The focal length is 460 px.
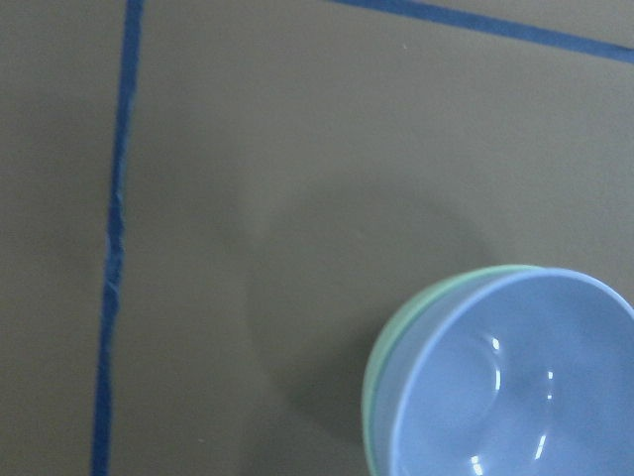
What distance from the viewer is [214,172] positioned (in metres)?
0.264

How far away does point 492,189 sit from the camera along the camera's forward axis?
0.947 ft

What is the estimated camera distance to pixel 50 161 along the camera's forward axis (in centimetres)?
25.2

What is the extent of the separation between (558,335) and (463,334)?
5.1cm

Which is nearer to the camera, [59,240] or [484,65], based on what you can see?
[59,240]

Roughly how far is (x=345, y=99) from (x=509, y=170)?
0.113m

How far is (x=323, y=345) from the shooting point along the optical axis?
10.91 inches

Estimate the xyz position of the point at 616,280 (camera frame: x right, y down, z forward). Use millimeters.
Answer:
(198, 26, 303)

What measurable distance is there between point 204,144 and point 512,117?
190mm

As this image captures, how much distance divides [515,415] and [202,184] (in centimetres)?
22.8

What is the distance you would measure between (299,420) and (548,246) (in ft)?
0.626

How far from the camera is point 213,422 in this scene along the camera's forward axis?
269mm

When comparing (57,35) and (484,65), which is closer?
(57,35)

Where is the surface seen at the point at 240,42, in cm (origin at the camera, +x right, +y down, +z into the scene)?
(-4.4, -11.3, 26.3)

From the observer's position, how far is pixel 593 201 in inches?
11.76

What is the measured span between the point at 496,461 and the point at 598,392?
0.070 m

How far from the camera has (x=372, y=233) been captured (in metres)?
0.279

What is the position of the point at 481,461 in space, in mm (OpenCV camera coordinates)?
(97, 130, 271)

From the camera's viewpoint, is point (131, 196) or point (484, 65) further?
point (484, 65)

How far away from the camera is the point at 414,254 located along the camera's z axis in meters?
0.283

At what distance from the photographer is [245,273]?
0.269 metres
